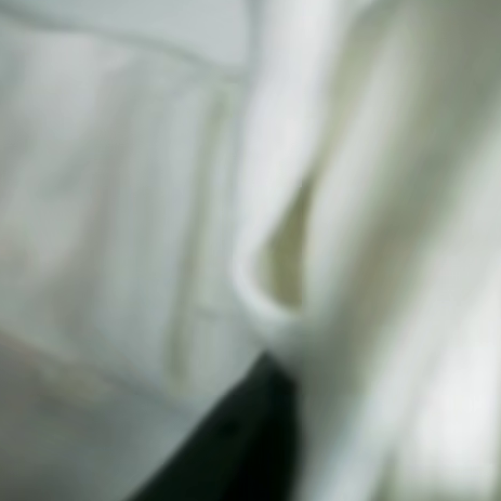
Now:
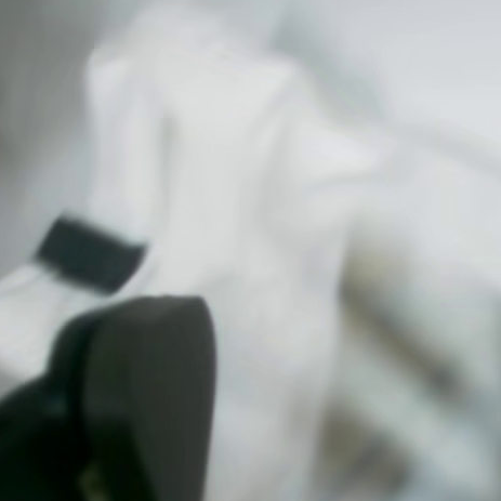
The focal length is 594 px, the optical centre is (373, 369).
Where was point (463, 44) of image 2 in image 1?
out of view
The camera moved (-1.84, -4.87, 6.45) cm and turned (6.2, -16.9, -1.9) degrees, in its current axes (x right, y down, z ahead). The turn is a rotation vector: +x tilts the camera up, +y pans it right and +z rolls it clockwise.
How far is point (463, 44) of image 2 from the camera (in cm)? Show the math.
Match in image 1: out of view, so can't triangulate
Estimated depth ≈ 26.2 cm
